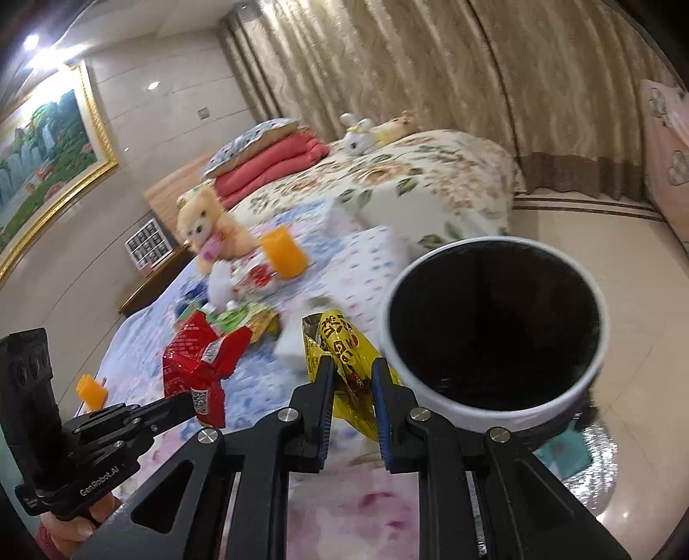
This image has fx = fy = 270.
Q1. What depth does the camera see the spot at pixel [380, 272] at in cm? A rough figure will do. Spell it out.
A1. Thirty-four centimetres

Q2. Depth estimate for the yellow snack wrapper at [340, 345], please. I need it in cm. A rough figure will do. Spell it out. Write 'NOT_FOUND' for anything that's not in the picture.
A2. Thirteen centimetres

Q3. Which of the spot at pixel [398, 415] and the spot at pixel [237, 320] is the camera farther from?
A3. The spot at pixel [237, 320]

